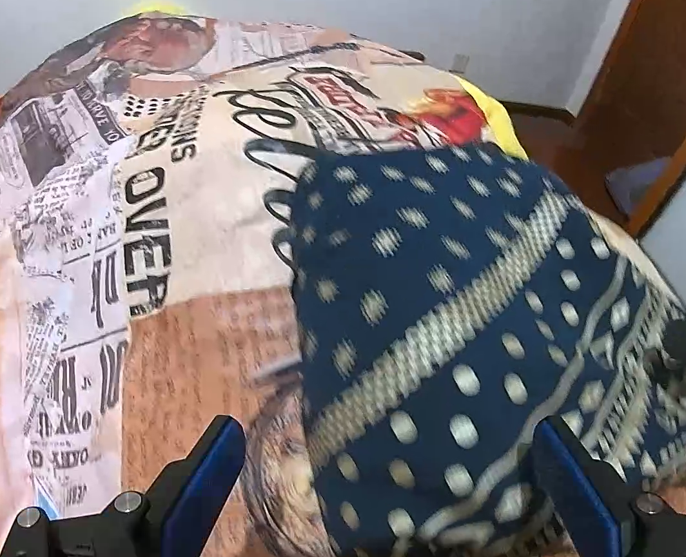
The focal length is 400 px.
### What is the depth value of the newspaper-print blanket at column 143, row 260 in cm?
Approx. 30.0 cm.

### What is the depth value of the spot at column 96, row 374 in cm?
Approx. 25.3 cm.

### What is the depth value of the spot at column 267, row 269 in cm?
Approx. 29.9 cm.

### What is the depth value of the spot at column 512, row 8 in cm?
Approx. 139.7 cm.

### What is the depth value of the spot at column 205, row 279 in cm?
Approx. 29.4 cm.

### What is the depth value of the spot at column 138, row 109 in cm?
Approx. 46.1 cm.

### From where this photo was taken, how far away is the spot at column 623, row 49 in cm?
Approx. 144.8 cm.

